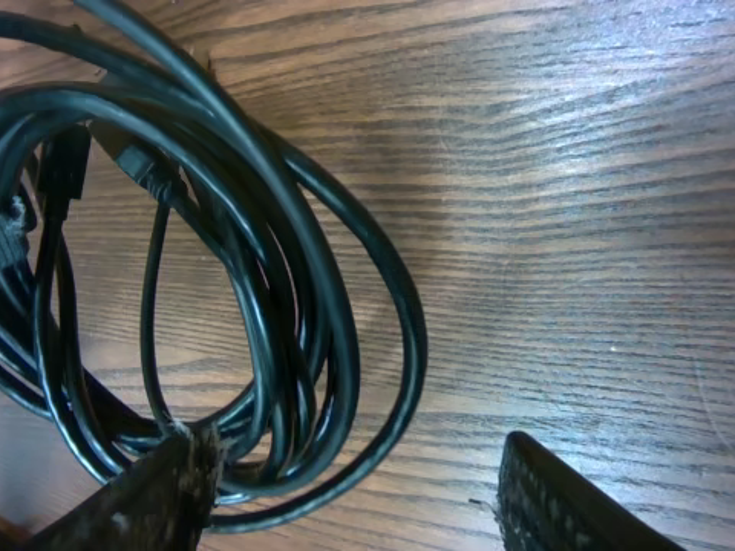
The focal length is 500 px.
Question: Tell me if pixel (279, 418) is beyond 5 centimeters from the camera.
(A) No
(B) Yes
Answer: (B)

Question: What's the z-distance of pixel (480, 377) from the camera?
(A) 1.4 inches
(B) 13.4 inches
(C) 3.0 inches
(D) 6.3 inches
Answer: (D)

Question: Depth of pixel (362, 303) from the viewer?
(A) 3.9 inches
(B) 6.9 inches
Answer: (B)

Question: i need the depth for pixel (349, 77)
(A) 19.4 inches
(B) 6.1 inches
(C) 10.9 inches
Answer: (B)

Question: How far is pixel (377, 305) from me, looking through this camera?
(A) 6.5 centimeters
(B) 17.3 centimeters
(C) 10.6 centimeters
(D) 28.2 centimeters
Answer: (B)

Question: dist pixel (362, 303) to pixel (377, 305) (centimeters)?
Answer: 0.6 centimeters

